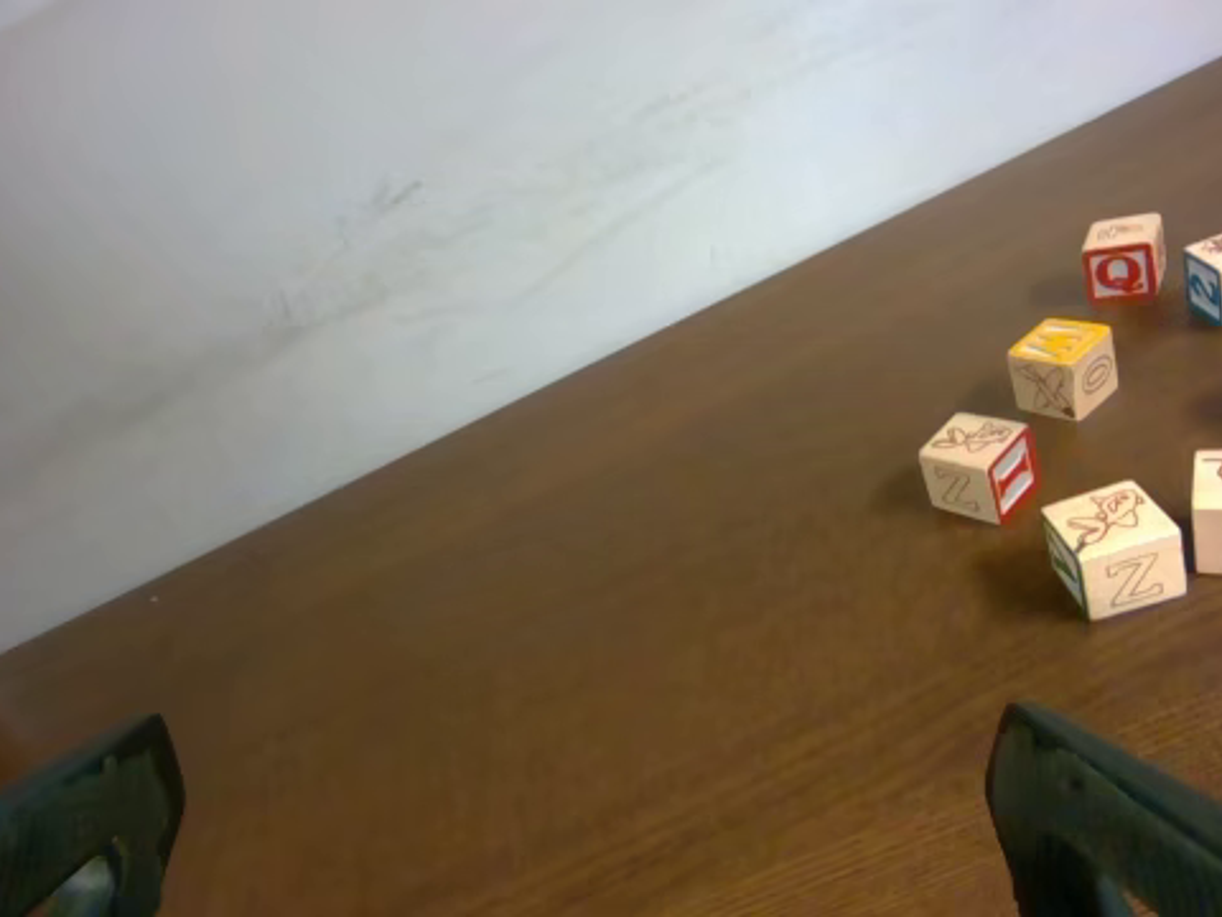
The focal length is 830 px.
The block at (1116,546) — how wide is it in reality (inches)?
My estimate is 1.6 in.
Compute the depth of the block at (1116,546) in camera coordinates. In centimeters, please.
About 26.1 cm from the camera.
